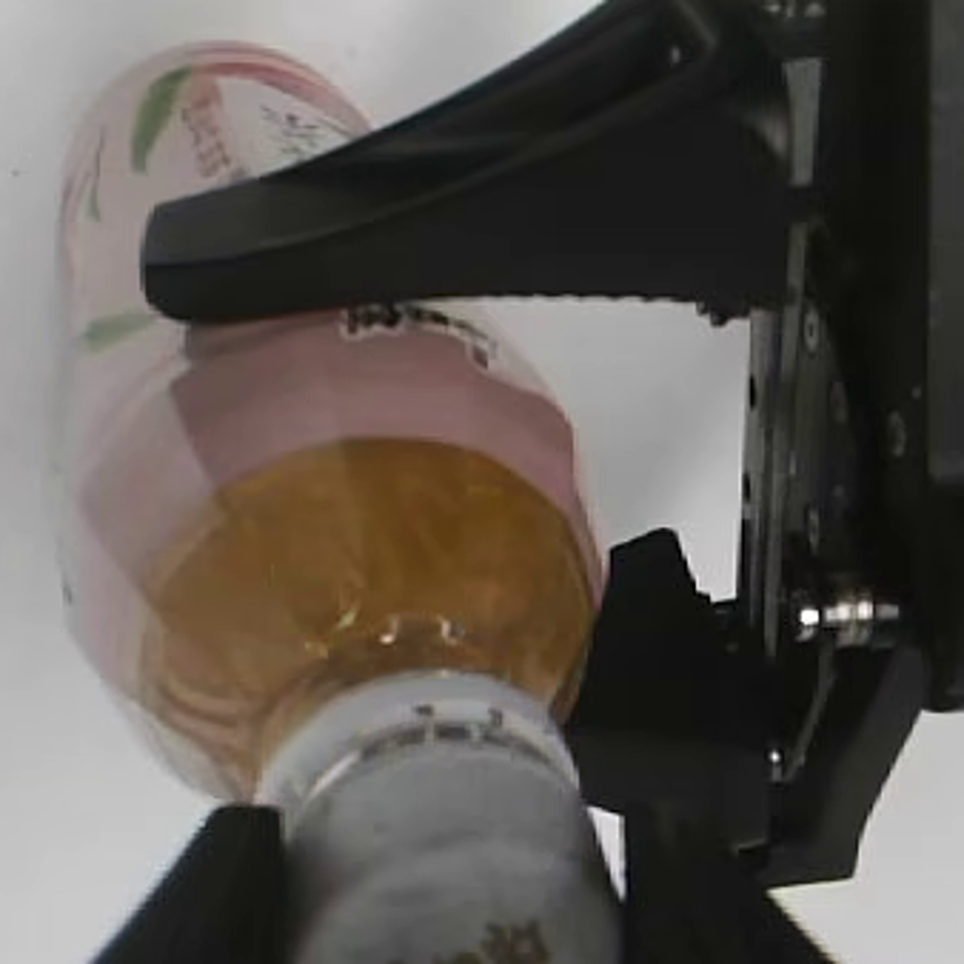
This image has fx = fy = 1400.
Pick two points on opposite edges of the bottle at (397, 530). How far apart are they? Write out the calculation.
True size ≈ 5.8 cm
Endpoints: (114, 691), (568, 434)
Size in the image = sqrt((568 - 114)^2 + (691 - 434)^2) = 522 px
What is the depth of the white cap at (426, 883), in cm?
11.3
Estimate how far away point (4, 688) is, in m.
0.34
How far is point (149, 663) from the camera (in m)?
0.15
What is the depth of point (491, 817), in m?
0.11
